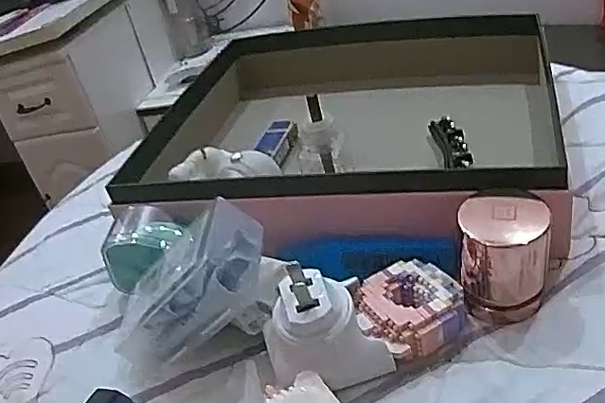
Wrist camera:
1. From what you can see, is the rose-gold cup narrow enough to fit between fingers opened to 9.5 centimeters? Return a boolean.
True
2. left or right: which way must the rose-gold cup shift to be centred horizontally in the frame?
Left.
